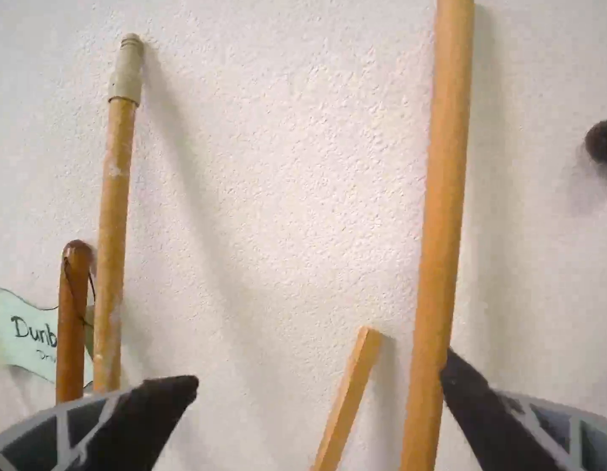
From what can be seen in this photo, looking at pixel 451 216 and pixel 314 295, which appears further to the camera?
pixel 314 295

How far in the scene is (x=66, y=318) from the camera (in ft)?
1.483

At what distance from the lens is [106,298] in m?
0.359

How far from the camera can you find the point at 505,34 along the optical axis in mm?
332

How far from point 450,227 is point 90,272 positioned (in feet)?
1.387

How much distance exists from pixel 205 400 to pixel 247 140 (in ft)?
1.092

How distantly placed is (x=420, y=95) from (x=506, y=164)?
3.86 inches

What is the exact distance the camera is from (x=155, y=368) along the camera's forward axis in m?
0.522

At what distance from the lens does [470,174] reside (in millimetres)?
369

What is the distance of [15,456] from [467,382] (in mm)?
100

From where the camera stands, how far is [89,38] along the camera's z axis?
0.421 meters

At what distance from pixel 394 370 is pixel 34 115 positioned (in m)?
0.509

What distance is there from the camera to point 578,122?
0.335m

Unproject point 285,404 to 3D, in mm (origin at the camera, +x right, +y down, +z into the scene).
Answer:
(-24, 206, 488)

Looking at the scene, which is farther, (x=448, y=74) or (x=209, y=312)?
(x=209, y=312)

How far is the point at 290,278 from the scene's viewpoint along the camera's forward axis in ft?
1.445

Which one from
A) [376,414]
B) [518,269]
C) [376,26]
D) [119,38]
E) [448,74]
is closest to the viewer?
[448,74]

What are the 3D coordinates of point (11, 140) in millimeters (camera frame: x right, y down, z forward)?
(-359, -120, 480)

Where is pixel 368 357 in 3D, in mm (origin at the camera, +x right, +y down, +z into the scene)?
(67, 125, 415)

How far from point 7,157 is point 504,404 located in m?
0.596

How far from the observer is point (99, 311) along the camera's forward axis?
0.358m

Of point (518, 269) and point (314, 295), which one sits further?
point (314, 295)

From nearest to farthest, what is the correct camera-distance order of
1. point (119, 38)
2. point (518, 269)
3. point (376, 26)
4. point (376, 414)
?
point (376, 26) < point (518, 269) < point (119, 38) < point (376, 414)
